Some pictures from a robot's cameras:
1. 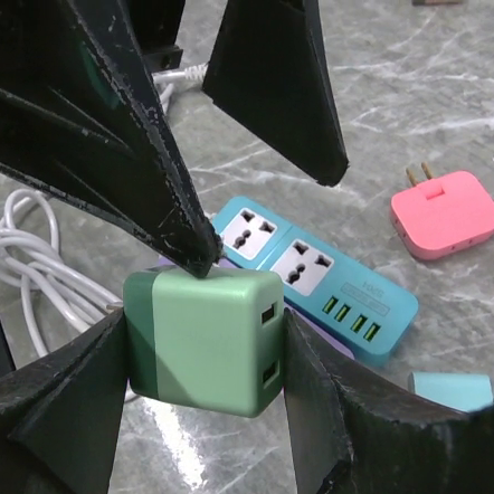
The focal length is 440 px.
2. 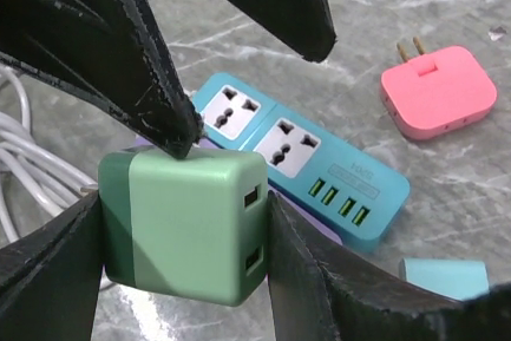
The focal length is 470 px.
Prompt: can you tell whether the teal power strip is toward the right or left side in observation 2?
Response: right

